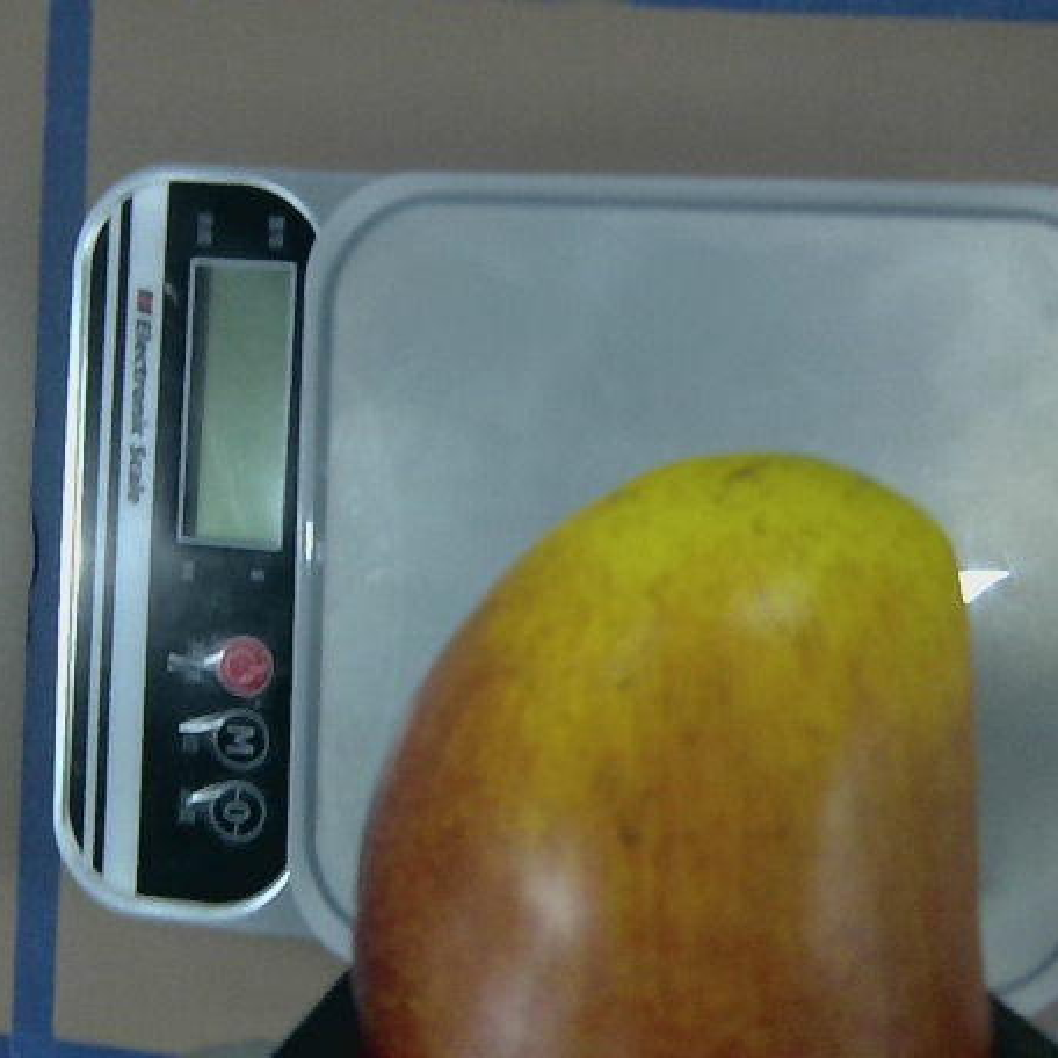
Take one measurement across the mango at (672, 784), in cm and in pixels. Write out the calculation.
Actual size ~ 7.6 cm
Endpoints: (383, 784), (973, 784)
Apparent size = 973 - 383 = 590 px
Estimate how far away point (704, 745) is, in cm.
12.1
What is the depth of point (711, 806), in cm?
11.8
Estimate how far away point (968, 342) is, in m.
0.202
